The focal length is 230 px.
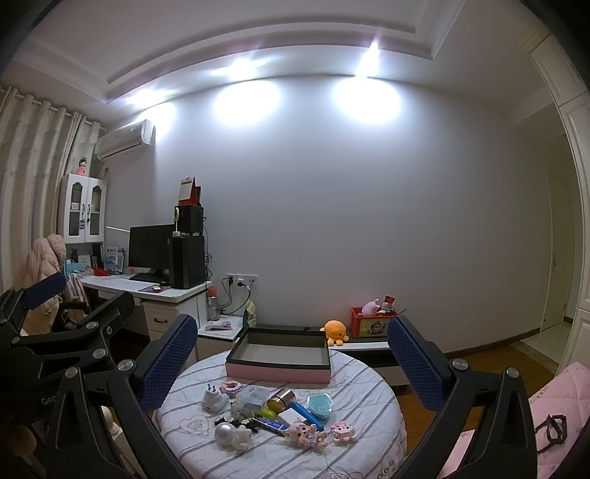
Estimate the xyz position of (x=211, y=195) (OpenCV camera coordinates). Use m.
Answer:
(-0.636, -0.463, 1.711)

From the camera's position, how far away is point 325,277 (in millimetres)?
1647

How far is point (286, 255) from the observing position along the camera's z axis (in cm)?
166.8

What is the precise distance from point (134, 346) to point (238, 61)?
2.796 m

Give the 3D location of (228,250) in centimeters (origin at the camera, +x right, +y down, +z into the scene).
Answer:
(-48.4, -1.5, 171.7)

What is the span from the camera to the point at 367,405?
0.408m

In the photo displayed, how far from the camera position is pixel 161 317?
122.6 cm

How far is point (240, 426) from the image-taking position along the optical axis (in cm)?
31.1

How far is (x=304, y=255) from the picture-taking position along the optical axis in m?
1.654

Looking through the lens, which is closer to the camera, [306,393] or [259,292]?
[306,393]

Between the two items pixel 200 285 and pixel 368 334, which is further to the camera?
pixel 200 285

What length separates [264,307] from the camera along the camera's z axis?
170.7 cm

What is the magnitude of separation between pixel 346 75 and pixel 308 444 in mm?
2347

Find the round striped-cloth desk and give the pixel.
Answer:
[354, 449]

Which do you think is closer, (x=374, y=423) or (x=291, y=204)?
(x=374, y=423)

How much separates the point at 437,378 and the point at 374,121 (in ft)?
6.421

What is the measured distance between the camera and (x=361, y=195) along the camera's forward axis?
5.214 feet

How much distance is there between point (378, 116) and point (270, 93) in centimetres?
93.8
